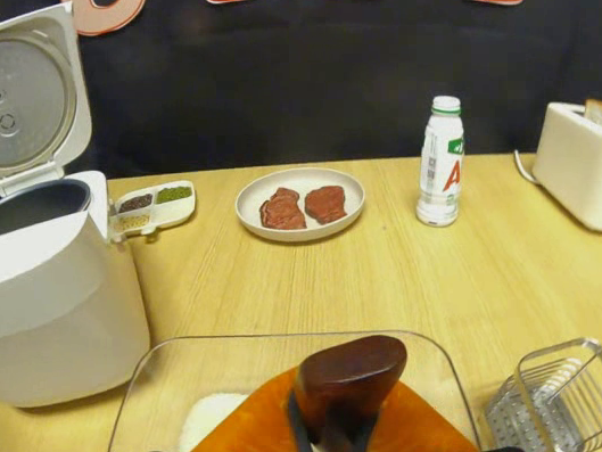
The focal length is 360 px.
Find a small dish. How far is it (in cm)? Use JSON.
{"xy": [303, 180], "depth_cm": 61.2}
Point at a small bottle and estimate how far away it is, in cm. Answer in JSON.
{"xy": [444, 126], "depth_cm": 41.4}
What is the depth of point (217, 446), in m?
0.079
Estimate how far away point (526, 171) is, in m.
0.604
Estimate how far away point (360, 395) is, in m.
0.092
